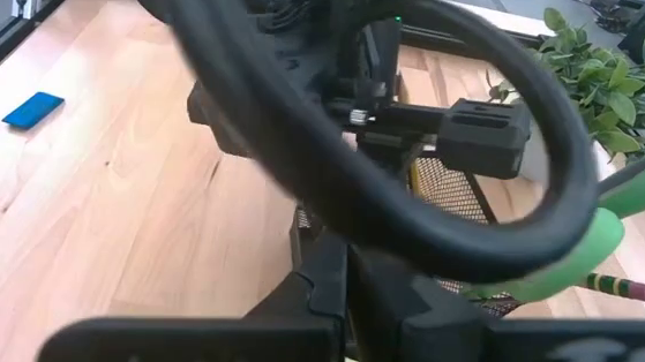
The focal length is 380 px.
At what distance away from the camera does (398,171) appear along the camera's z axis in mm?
183

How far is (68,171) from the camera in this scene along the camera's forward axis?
0.292m

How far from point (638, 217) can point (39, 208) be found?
55.7cm

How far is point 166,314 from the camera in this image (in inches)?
9.41

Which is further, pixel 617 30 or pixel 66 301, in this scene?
pixel 617 30

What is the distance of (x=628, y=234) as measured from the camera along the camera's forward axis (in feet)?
1.241

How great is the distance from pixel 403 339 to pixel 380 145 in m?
0.137

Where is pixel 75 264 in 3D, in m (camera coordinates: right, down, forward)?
(-0.167, 0.057, 0.246)

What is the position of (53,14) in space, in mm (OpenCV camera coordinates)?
(-314, -195, 425)

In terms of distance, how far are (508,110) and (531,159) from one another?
0.259 m

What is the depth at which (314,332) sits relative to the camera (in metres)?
0.034

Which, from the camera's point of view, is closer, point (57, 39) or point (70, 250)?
point (70, 250)

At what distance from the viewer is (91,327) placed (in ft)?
0.110

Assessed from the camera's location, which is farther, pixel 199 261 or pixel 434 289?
pixel 199 261

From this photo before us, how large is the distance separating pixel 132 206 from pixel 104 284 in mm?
64

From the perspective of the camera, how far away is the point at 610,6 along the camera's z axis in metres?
3.328

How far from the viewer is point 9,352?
0.207m

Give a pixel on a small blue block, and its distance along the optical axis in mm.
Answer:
(34, 110), 320 mm
